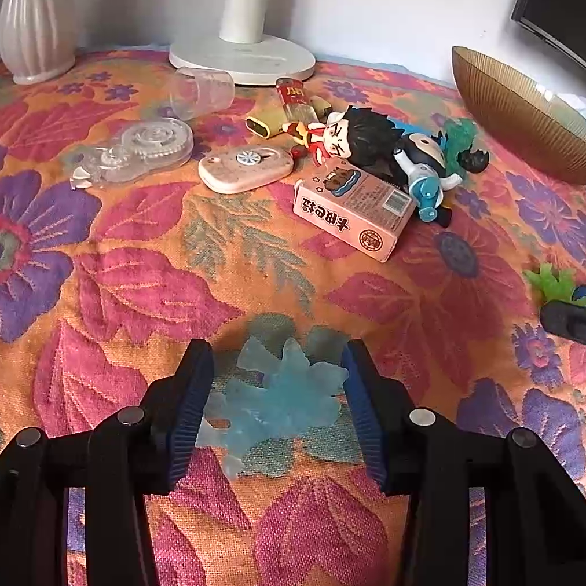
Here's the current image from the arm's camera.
Query: If a laser dot intended for the ribbed white vase fell on the white desk lamp, would the dot be off to the right or left of where it should be?
A: left B: right
Result: B
Query: If someone behind the camera can't find the white desk lamp, should I say check to the right or left of the ribbed white vase?
A: right B: left
Result: A
